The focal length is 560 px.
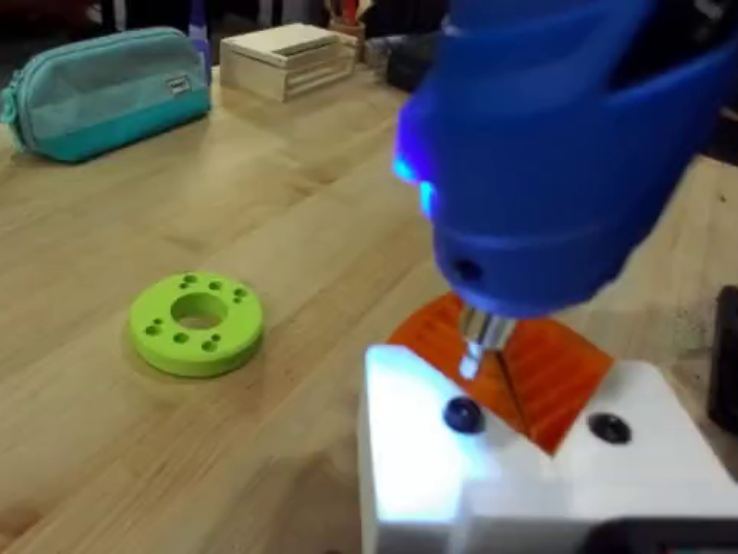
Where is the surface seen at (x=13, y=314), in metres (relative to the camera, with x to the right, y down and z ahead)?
(-0.243, 0.026, 0.369)

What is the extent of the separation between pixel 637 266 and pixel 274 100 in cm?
49.1

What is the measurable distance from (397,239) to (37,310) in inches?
12.08

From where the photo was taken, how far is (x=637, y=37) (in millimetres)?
100

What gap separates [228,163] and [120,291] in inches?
9.09

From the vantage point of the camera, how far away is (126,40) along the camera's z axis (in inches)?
22.20

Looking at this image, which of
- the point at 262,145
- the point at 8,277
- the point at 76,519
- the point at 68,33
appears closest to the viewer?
the point at 76,519

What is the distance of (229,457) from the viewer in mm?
316

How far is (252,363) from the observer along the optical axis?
1.233ft

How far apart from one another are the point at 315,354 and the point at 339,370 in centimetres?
2.1

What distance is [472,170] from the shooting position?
118 millimetres

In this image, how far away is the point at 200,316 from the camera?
395 millimetres

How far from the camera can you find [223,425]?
0.332 metres

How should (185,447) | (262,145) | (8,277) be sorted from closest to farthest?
(185,447)
(8,277)
(262,145)

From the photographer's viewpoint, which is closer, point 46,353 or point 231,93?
point 46,353

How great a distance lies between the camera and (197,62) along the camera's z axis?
2.179 ft

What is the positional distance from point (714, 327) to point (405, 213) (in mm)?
297

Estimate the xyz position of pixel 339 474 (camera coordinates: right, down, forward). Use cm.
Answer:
(-1.8, 11.4, 32.1)

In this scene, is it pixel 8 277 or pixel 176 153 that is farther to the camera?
pixel 176 153

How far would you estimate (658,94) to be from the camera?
10.3cm

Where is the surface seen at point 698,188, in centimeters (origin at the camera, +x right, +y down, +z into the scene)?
(43.7, -11.7, 77.0)

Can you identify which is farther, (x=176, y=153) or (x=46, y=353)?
(x=176, y=153)

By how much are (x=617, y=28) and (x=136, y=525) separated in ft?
0.956
